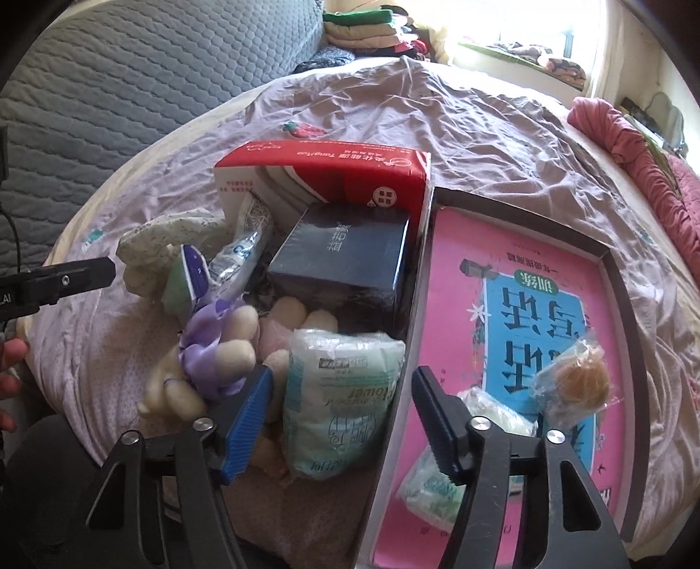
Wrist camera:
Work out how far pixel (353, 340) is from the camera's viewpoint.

12.2 cm.

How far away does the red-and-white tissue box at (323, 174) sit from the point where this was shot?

17.9 cm.

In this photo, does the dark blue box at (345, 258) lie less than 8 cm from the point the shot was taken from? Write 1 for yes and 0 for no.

0

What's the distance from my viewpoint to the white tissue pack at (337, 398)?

11.0 cm.

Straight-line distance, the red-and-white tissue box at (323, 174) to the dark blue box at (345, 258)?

7.4 cm.

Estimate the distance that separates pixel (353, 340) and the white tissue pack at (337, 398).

2.8 cm.

